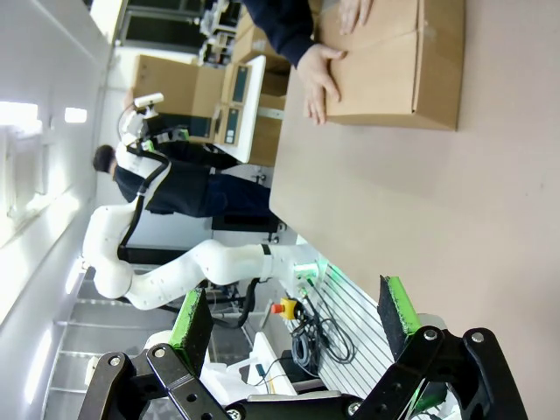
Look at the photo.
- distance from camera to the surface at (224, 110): 1951 mm
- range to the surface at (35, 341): 2532 mm
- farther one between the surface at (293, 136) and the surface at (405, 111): the surface at (293, 136)
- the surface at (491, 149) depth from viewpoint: 369 mm
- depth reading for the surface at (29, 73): 2140 mm
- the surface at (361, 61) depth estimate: 494 mm
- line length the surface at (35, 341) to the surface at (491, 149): 3935 mm
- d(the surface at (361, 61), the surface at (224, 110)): 1596 mm
